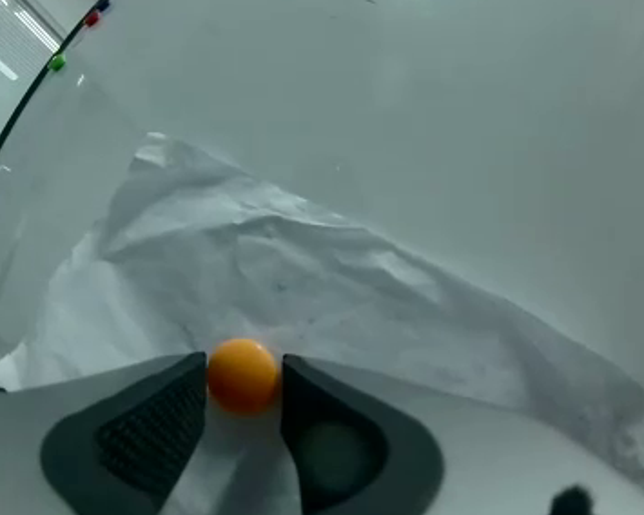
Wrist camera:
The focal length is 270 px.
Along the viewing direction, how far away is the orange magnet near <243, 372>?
4.3 inches
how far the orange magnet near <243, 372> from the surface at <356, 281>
2.4 inches
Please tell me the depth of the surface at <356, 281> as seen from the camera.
4.7 inches
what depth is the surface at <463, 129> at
5.4 inches
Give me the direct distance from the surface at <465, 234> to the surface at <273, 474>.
5.0 inches
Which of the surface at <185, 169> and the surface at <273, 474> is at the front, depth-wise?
The surface at <273, 474>
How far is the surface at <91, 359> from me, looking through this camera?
4.2 inches
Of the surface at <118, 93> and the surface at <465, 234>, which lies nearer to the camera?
The surface at <465, 234>
